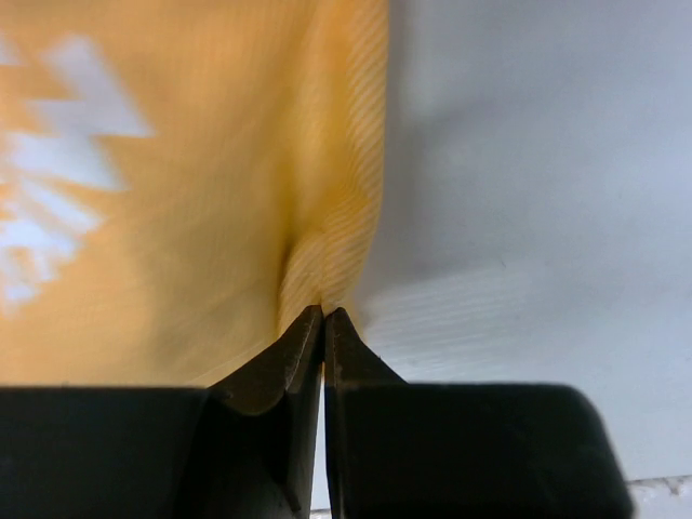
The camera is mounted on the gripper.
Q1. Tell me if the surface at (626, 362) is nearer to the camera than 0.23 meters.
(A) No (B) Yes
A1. (B)

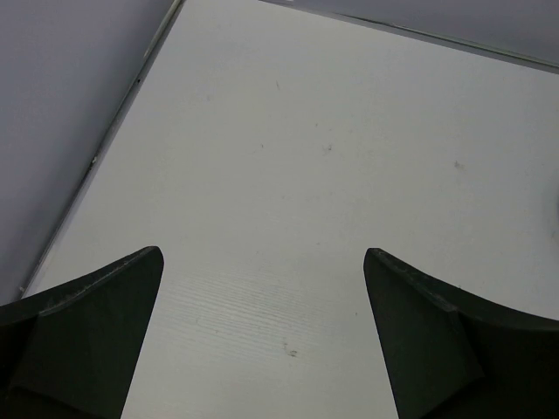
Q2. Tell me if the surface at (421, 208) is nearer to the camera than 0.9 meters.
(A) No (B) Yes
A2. (B)

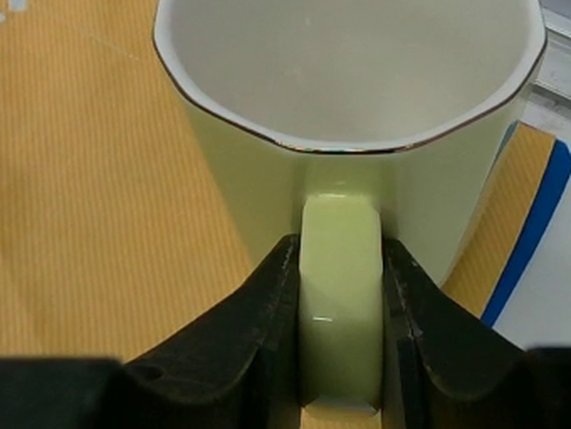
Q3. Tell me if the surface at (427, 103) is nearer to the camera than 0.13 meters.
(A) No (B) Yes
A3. (A)

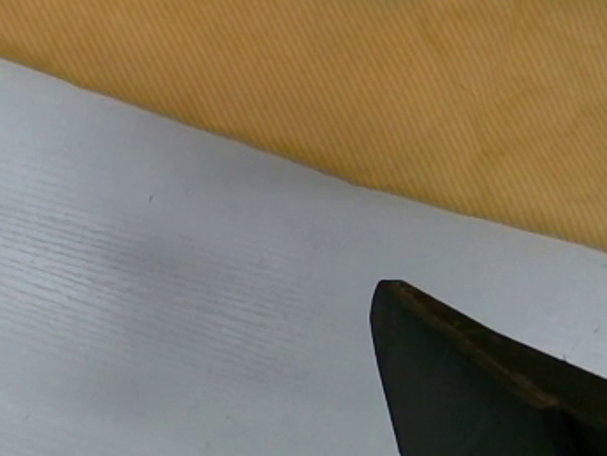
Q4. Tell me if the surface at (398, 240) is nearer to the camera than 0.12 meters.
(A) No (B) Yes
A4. (A)

